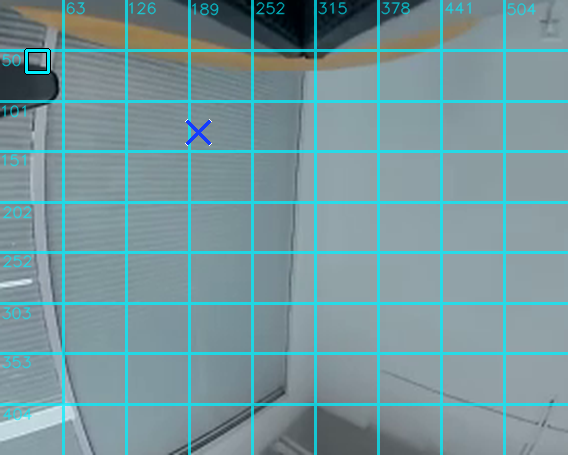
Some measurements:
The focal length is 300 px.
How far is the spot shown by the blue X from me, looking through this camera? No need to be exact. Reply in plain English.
Its depth is about 1080 mm.

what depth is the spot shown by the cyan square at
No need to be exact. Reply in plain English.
Maybe 636 mm.

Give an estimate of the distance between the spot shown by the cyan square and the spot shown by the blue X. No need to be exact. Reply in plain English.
Straight line: 574 mm.

